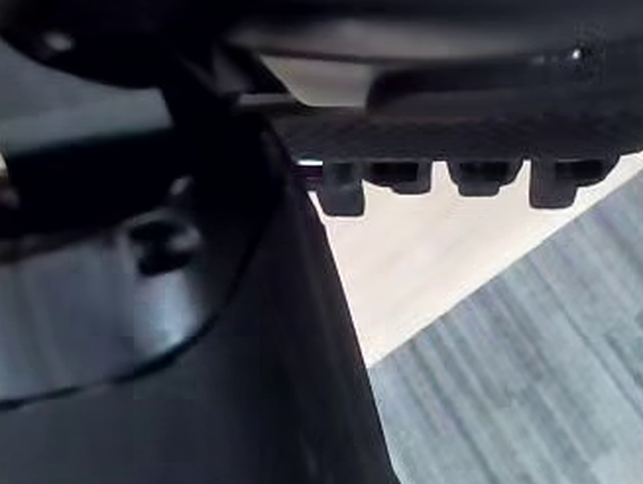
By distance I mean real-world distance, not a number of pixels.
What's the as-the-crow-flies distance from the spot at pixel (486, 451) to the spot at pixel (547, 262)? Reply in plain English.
~22.0 cm
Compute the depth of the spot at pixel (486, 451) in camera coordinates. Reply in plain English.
Looks like 61.0 cm.
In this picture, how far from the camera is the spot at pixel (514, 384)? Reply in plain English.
About 61.8 cm.
